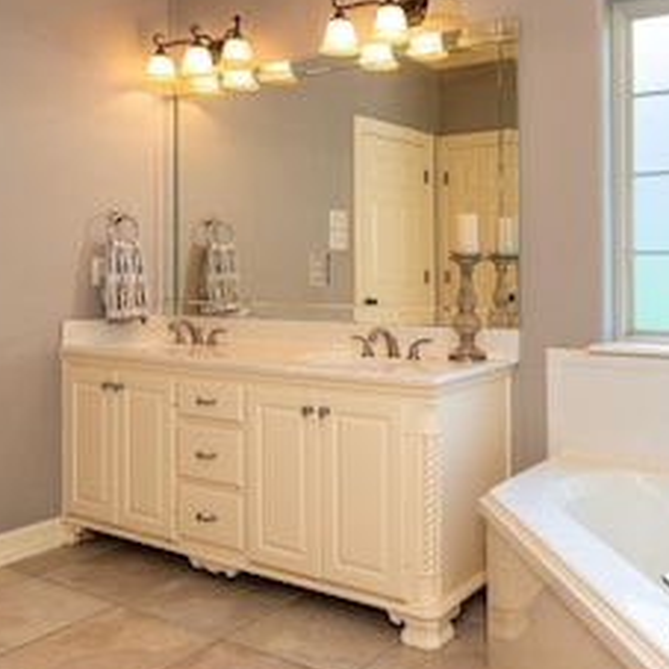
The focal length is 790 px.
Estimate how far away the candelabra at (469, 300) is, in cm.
267.8
